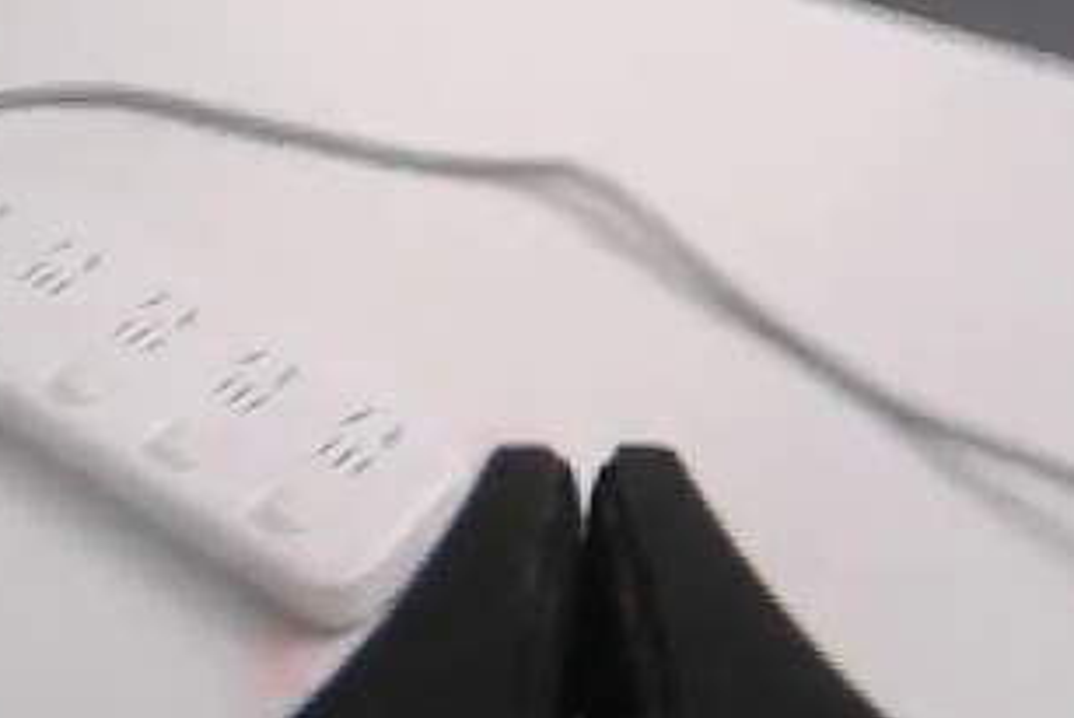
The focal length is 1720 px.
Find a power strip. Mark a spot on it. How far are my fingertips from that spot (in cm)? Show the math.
Where the fingertips would meet: at (584, 659), depth ≈ 12.0 cm
Power strip: at (288, 467), depth ≈ 52.0 cm
Forward = object depth − fingertip depth = 52.0 − 12.0 = 40.0 cm
Right of the fingertips ≈ -8.4 cm
Down from the fingertips ≈ 5.5 cm
Total distance = √(forward² + right² + down²) = √(40.0² + (-8.4)² + 5.5²) = 41.2 cm
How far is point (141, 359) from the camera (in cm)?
55.0
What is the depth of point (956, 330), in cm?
61.3
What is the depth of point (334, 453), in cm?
52.5
